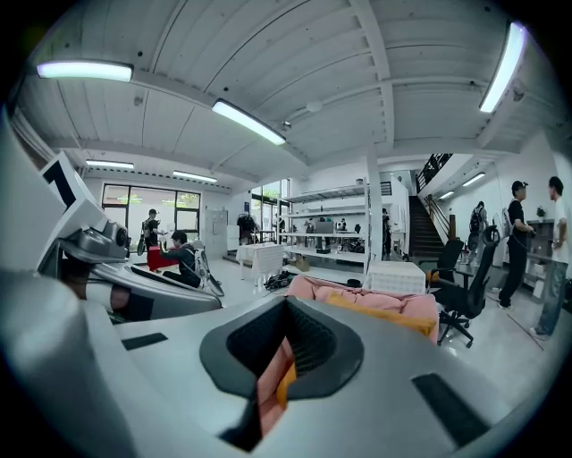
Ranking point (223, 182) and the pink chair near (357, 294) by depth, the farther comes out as point (223, 182).
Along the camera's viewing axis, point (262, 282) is 2.6 meters out.
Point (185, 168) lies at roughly 3.0 meters from the camera.
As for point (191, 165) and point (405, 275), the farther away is point (191, 165).
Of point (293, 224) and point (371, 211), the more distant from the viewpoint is point (293, 224).
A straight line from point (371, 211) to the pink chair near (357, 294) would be 2.2 meters long.
